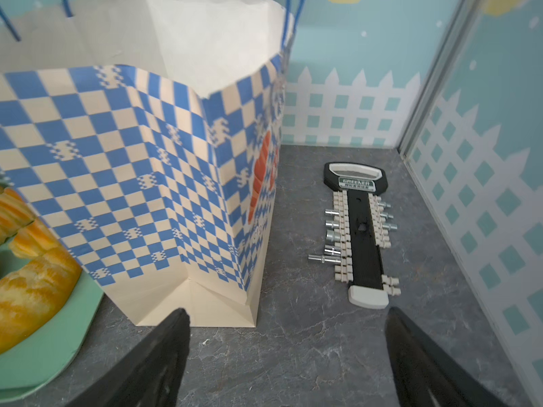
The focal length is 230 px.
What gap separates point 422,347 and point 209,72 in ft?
1.25

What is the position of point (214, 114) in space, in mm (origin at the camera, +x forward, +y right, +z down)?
(109, -26, -40)

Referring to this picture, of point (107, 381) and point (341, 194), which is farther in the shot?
point (341, 194)

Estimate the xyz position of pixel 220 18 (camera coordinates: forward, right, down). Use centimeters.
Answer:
(29.3, -6.5, -22.5)

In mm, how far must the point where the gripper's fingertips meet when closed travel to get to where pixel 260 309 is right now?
236

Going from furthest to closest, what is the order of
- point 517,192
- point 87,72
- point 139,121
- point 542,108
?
point 517,192
point 542,108
point 139,121
point 87,72

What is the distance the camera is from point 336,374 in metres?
0.27

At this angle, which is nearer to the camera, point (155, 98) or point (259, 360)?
point (155, 98)

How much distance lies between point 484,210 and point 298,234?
0.31 m

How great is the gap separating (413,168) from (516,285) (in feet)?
1.04

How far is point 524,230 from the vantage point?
291mm

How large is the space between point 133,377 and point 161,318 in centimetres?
26.8

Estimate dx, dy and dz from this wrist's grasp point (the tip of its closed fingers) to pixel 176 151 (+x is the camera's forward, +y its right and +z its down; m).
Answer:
(0.054, -0.066, -0.078)

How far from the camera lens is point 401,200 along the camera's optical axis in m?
0.43

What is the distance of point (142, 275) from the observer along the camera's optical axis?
24.0cm

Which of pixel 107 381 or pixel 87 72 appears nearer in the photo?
pixel 107 381

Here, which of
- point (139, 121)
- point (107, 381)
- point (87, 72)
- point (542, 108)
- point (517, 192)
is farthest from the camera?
point (517, 192)

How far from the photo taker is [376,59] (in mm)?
445

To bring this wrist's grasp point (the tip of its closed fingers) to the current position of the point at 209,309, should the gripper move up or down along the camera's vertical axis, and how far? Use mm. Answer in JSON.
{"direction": "down", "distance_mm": 71}

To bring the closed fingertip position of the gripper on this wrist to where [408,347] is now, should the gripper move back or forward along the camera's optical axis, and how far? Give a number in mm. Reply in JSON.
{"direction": "back", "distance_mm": 20}

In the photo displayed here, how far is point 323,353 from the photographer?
0.28m

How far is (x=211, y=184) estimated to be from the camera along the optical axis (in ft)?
0.47

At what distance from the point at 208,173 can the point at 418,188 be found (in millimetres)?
473

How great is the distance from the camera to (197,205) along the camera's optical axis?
175 mm

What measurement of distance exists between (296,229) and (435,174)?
33.8cm

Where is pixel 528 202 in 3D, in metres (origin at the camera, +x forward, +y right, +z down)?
(0.285, 0.350, -0.001)

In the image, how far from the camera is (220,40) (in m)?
0.31
